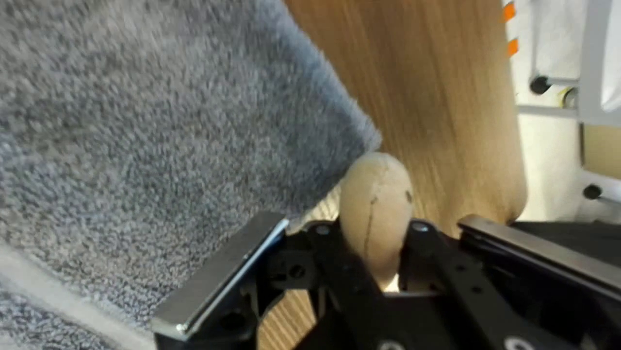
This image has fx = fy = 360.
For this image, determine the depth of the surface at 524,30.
1077 mm.

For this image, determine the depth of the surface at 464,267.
98 mm.

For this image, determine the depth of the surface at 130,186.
135 mm.

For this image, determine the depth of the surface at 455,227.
239 mm.

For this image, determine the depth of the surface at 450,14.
189 mm.

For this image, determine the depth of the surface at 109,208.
134 mm.

